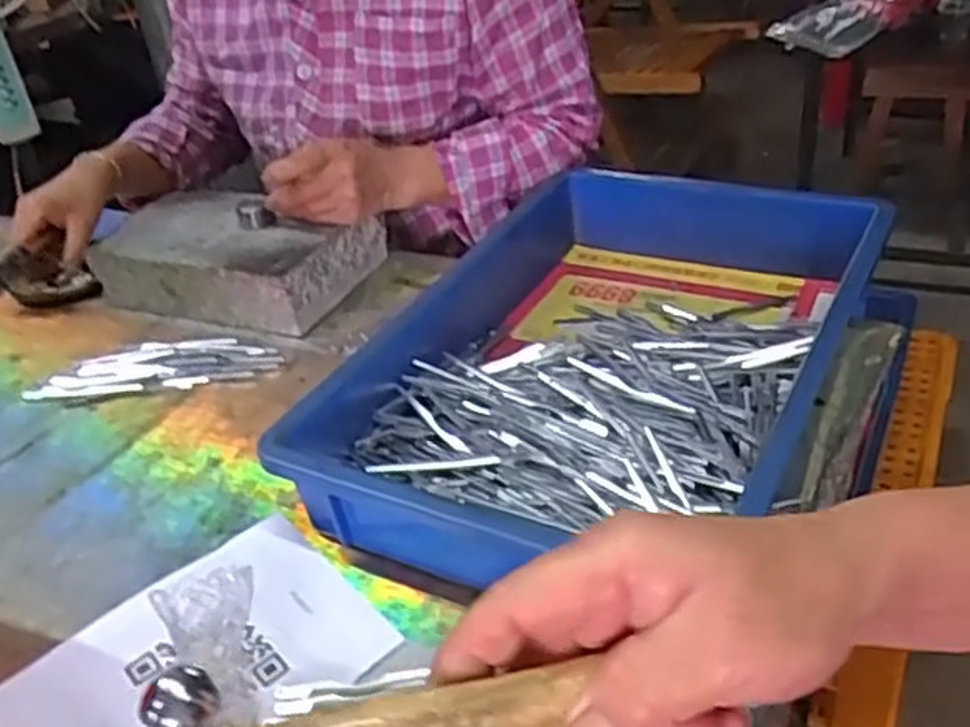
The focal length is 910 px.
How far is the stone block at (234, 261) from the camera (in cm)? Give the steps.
Edge pixels: (108, 236), (364, 280)
Actual size ≈ 25.1 cm
Size in the image = sqrt((364 - 108)^2 + (280 - 236)^2) = 260 px
Depth = focal length * actual size / size in the image = 910 * 25.1 / 260 = 87.8 cm
